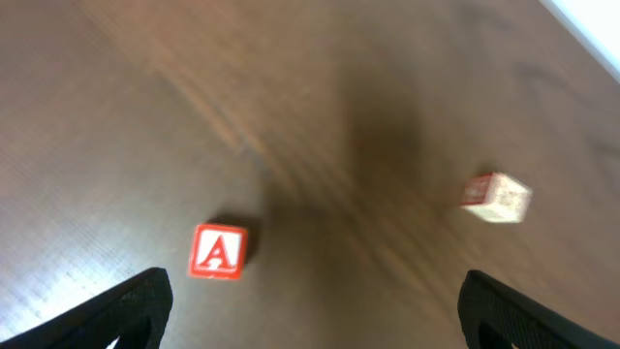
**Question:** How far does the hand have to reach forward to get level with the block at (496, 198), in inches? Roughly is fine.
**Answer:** 6 in

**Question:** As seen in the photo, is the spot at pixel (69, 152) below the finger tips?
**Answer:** no

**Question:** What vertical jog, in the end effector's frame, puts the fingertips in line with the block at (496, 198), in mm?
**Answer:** down 51 mm

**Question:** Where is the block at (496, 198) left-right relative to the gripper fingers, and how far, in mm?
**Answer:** right 144 mm

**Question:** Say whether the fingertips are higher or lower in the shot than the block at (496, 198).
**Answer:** lower

